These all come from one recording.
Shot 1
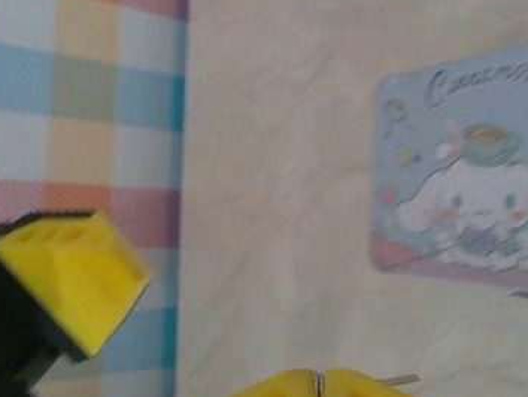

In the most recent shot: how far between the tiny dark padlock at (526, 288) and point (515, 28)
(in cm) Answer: 19.1
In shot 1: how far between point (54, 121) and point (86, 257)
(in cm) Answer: 64.9
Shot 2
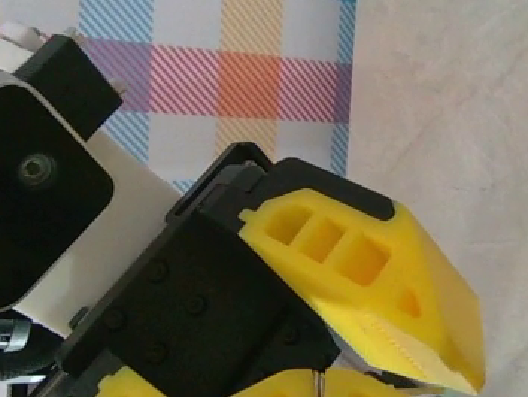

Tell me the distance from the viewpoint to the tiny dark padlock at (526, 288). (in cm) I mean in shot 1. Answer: 28.9
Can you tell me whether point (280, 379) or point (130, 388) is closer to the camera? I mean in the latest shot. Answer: point (280, 379)
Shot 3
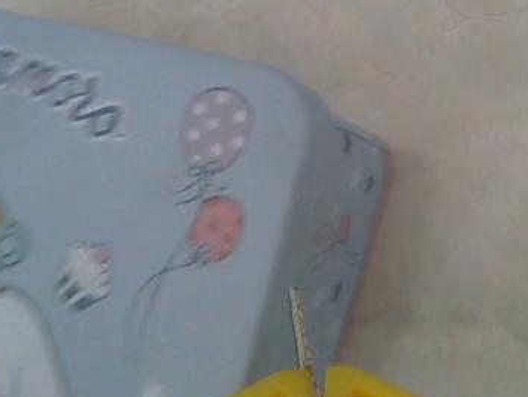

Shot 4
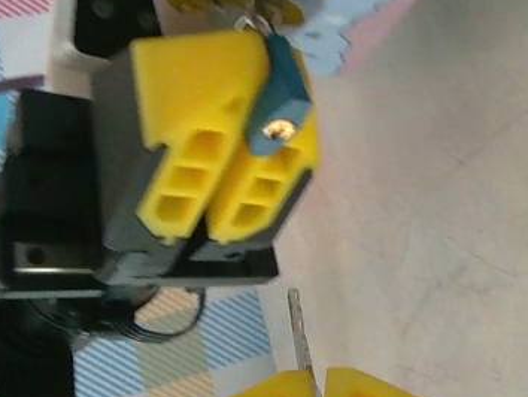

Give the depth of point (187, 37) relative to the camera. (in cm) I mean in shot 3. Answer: 21.3
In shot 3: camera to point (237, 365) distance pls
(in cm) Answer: 11.9
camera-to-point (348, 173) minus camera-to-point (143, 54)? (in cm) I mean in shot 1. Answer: -35.3
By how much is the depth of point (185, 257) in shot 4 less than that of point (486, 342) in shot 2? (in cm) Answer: 32.1
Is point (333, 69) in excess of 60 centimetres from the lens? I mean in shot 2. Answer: yes
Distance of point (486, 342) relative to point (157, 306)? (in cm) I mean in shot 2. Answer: 44.3
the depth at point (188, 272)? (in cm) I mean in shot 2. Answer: 16.0
